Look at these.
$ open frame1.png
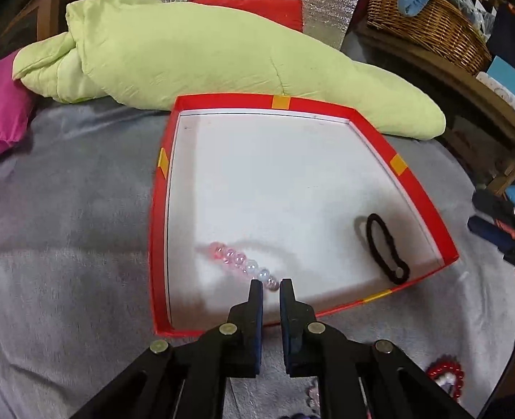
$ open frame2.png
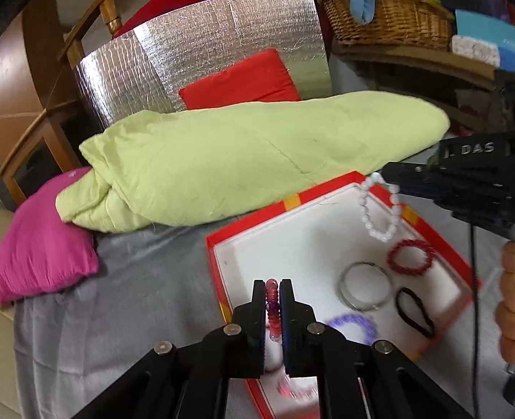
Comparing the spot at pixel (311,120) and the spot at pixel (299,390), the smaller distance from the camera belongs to the spot at pixel (299,390).
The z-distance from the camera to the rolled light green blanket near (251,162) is 33.5 centimetres.
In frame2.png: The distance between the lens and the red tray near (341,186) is 34.2 centimetres.
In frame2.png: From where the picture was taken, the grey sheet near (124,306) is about 29.9 centimetres away.
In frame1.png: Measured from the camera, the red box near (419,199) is 20.0 centimetres away.
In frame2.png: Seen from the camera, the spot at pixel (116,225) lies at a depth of 34.6 centimetres.
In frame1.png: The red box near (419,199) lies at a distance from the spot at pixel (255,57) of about 26.7 centimetres.
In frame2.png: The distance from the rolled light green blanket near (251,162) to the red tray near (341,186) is 15.0 centimetres.
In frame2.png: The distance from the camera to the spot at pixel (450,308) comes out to 15.5 centimetres.
